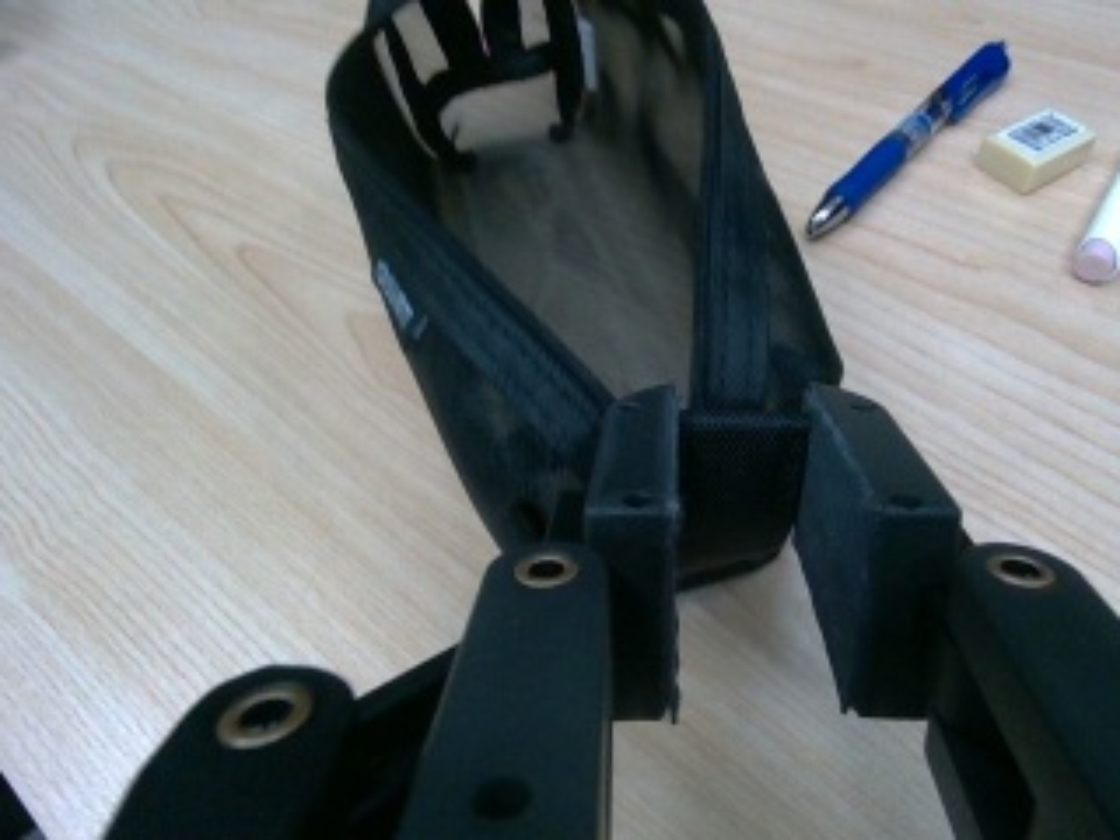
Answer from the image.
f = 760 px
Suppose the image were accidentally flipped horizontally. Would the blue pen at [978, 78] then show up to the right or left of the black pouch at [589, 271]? left
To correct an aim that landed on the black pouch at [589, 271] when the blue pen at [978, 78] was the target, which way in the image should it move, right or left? right
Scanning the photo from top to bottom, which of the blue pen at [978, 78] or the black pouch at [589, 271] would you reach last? the black pouch
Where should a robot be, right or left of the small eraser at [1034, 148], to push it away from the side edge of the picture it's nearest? right
